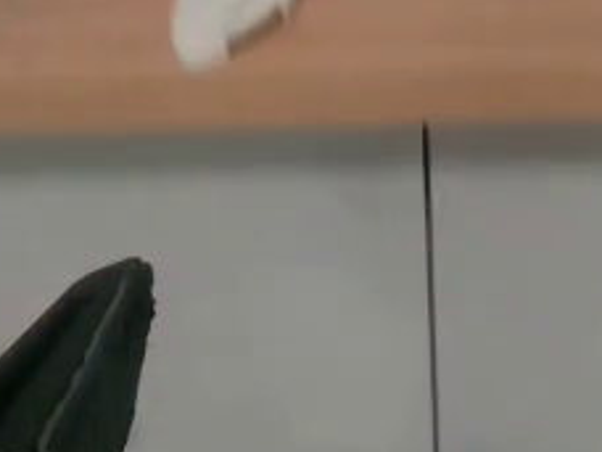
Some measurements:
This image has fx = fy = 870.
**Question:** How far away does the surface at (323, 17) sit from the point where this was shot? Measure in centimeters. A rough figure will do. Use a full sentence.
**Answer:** The distance from the camera to the surface at (323, 17) is 31cm.

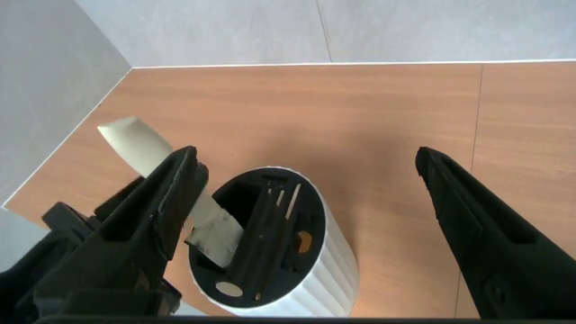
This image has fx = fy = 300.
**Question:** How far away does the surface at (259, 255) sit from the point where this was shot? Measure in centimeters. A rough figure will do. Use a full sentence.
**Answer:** The distance from the camera to the surface at (259, 255) is 28cm.

